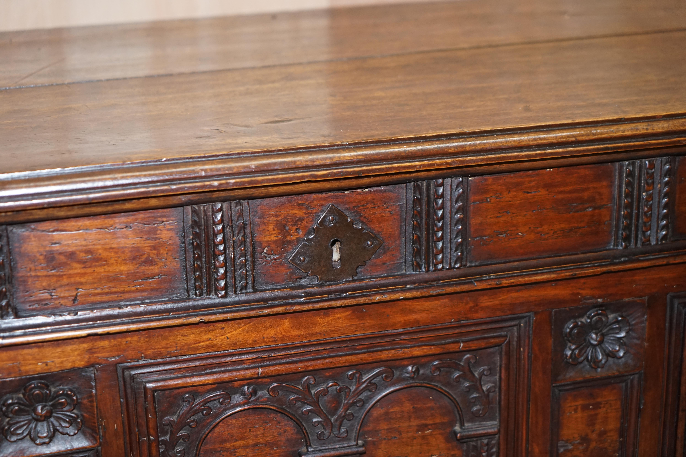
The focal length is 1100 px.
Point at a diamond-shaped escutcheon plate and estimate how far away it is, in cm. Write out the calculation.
Position in the image: (332, 253)
Opposite edges: (293, 265), (372, 233)
Span in the image = sqrt((372 - 293)**2 + (265 - 233)**2) = 85 px
Real span ~ 8.4 cm
Depth = focal length * real span / span in the image = 1100 * 8.4 / 85 = 108.7 cm
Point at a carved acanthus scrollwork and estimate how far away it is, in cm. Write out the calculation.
Position in the image: (323, 390)
Opposite edges: (272, 396), (391, 378)
Span in the image = sqrt((391 - 272)**2 + (396 - 378)**2) = 120 px
Real span ~ 12.7 cm
Depth = focal length * real span / span in the image = 1100 * 12.7 / 120 = 116.4 cm
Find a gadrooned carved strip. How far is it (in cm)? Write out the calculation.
Position in the image: (220, 249)
Opposite edges: (220, 203), (221, 297)
Span in the image = sqrt((221 - 220)**2 + (297 - 203)**2) = 94 px
Real span ~ 9.2 cm
Depth = focal length * real span / span in the image = 1100 * 9.2 / 94 = 107.7 cm
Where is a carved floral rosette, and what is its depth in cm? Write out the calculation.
Position in the image: (595, 338)
Opposite edges: (564, 351), (630, 324)
Span in the image = sqrt((630 - 564)**2 + (351 - 324)**2) = 71 px
Real span ~ 7.7 cm
Depth = focal length * real span / span in the image = 1100 * 7.7 / 71 = 119.3 cm
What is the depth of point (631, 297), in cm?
120.4
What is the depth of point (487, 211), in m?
1.121
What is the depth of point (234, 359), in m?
1.112
